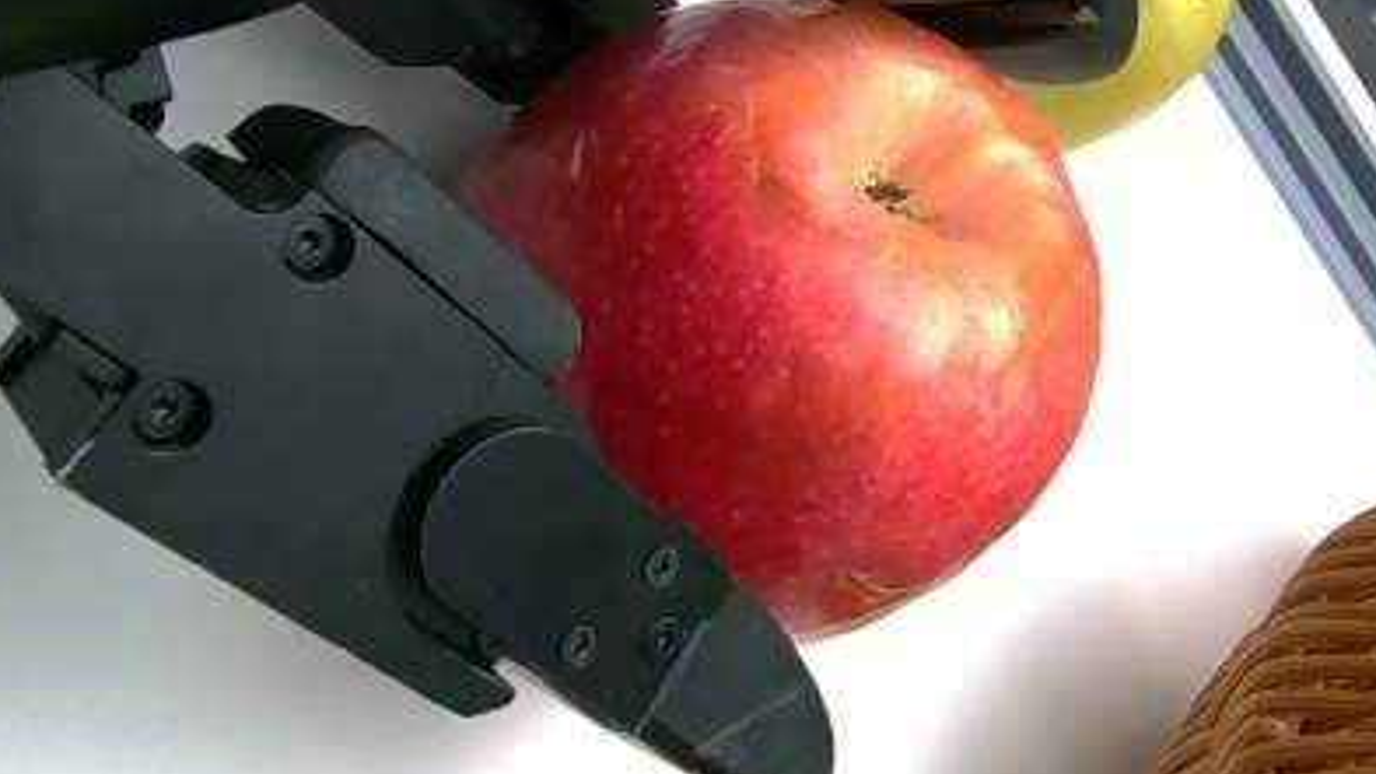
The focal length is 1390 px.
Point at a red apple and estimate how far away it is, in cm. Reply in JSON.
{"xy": [807, 229], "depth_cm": 13.0}
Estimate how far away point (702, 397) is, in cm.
12.4
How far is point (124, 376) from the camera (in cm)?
8.2
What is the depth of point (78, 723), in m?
0.121
